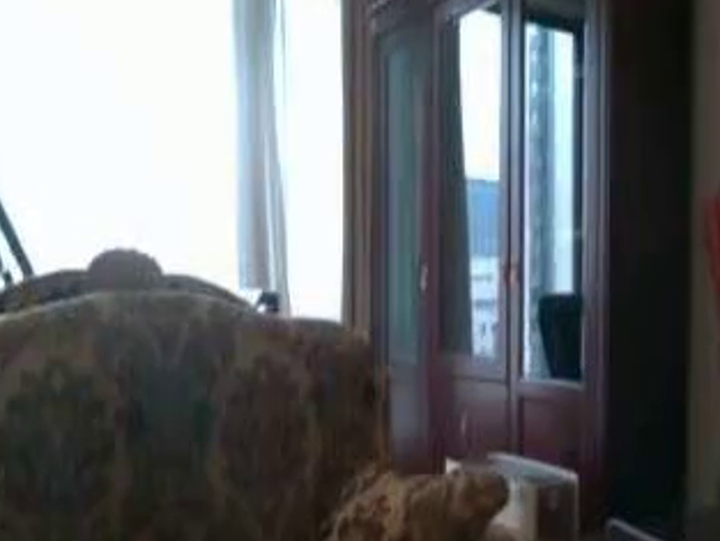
how far between the surface at column 26, row 498 and the surface at column 608, row 454
I get 5.6 ft.
The surface at column 596, row 279 further away than the surface at column 438, row 454? Reply YES or NO.
NO.
Say the depth of the surface at column 123, row 93.
The surface at column 123, row 93 sits about 12.1 ft away.
